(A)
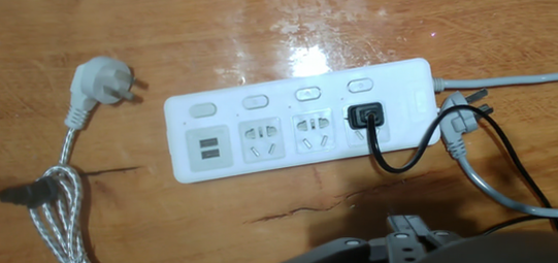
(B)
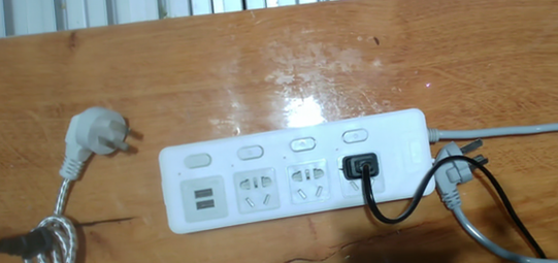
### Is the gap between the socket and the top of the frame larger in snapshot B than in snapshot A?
yes

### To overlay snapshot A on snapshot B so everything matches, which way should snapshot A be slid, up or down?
down

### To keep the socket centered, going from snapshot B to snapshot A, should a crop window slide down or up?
up

